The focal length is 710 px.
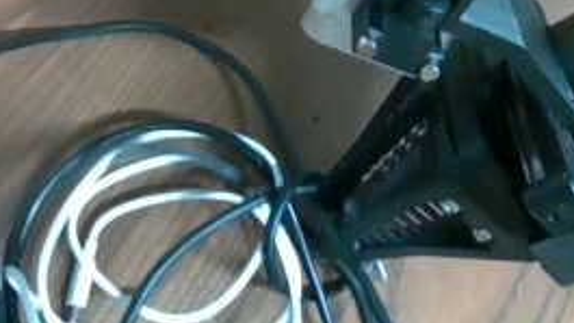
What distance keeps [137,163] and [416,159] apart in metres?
0.107

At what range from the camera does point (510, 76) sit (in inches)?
8.83

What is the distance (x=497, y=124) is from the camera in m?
0.224

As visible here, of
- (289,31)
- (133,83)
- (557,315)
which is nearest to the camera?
(133,83)

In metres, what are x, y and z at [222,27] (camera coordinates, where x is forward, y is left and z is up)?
(0.312, 0.029, 0.059)

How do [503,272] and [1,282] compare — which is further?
[503,272]

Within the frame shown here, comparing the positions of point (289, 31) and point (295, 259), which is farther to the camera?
point (289, 31)

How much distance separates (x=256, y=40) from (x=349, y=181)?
0.084 m

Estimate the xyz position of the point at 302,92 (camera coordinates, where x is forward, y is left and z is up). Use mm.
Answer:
(321, -6, 31)

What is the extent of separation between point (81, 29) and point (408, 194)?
0.467 ft

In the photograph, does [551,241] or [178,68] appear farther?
[178,68]

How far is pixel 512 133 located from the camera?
0.721 feet

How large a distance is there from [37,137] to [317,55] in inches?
5.32

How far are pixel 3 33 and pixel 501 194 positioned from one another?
0.189 meters

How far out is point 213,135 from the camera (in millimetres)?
284

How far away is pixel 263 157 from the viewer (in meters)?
0.290

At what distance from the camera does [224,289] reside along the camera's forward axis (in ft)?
0.908

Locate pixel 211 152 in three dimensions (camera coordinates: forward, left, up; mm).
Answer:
(291, 32, 3)

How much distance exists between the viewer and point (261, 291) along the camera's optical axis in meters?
0.284

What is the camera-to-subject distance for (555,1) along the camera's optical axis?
0.421 meters

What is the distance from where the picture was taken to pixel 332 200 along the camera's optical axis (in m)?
0.281

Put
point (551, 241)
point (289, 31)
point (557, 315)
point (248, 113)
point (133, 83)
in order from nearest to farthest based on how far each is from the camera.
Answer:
1. point (551, 241)
2. point (133, 83)
3. point (248, 113)
4. point (289, 31)
5. point (557, 315)

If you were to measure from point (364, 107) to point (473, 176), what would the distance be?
0.122 metres
